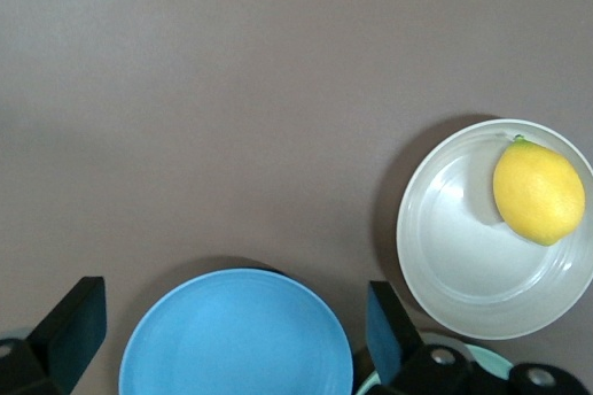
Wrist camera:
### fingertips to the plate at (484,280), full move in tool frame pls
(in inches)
right by 8.4 in; down by 3.7 in; forward by 9.3 in

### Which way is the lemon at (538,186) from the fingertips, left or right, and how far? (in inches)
right by 9.4 in

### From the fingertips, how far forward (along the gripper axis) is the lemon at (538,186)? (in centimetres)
20.8 cm

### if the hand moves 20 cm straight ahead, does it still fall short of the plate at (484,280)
yes

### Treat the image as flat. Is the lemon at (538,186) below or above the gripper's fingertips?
above

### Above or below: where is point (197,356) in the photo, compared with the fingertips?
below

